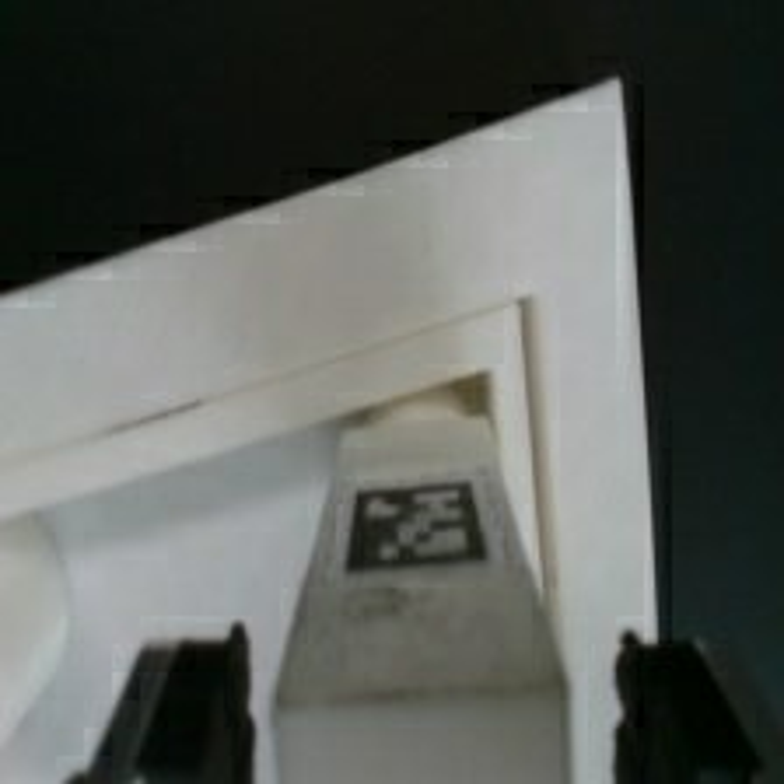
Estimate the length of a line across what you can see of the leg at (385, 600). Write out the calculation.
Physical size ≈ 3.0 cm
Edge pixels: (299, 600), (540, 600)
Size in the image = 540 - 299 = 241 px
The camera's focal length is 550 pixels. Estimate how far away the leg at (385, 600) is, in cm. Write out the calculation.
Depth = focal length · physical size / size in the image = 550 · 3.0 / 241 = 6.8 cm
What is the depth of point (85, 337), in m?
0.117
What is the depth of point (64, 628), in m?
0.148
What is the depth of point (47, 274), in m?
0.143
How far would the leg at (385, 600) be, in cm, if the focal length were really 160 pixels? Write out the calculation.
Depth = focal length · physical size / size in the image = 160 · 3.0 / 241 = 2.0 cm
